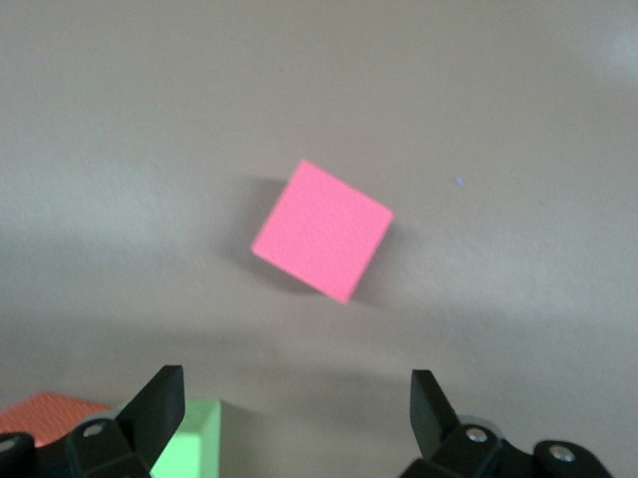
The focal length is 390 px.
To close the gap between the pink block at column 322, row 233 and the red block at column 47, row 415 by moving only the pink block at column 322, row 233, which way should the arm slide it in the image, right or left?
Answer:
left
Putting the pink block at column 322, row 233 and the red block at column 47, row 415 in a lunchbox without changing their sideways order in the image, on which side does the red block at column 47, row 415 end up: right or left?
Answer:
left
